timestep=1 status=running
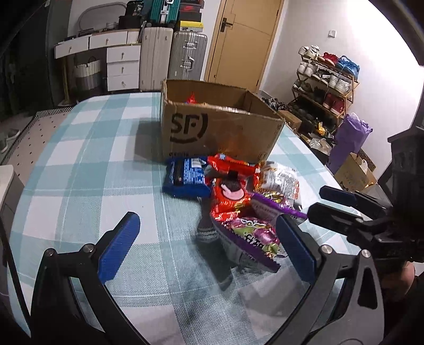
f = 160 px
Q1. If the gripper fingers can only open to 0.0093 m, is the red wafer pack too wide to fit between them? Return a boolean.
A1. true

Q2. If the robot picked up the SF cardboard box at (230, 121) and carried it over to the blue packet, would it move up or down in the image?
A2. down

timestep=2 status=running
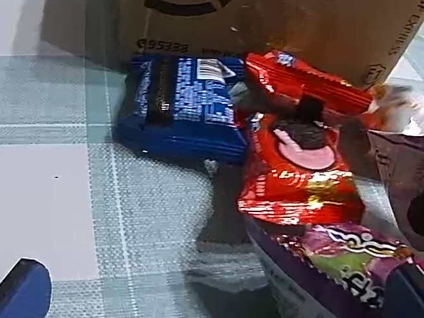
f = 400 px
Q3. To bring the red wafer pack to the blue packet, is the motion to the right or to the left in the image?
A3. left

